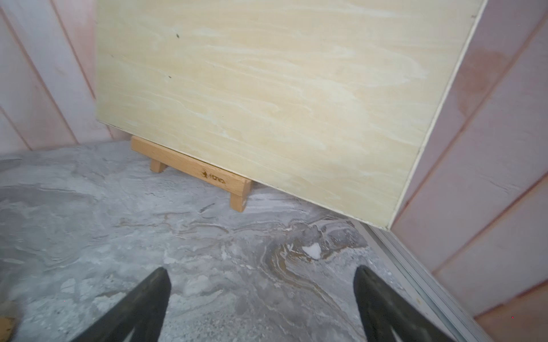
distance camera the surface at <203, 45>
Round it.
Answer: 22 cm or so.
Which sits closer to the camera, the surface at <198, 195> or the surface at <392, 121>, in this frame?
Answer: That's the surface at <392, 121>.
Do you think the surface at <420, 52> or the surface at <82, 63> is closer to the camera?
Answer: It's the surface at <420, 52>.
